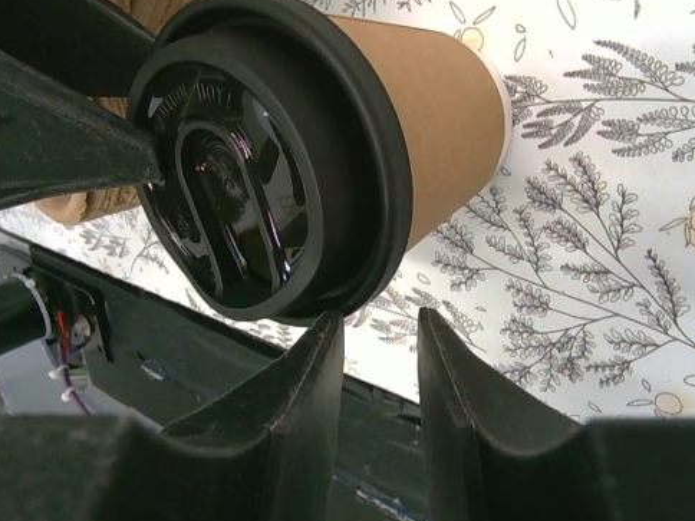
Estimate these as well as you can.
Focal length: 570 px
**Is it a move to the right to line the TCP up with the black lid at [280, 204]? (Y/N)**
N

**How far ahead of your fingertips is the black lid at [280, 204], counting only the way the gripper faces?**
Roughly 10 millimetres ahead of the tips.

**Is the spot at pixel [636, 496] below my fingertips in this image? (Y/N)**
Y.

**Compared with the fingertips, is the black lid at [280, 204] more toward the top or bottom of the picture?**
The black lid at [280, 204] is closer to the top edge than the fingertips.

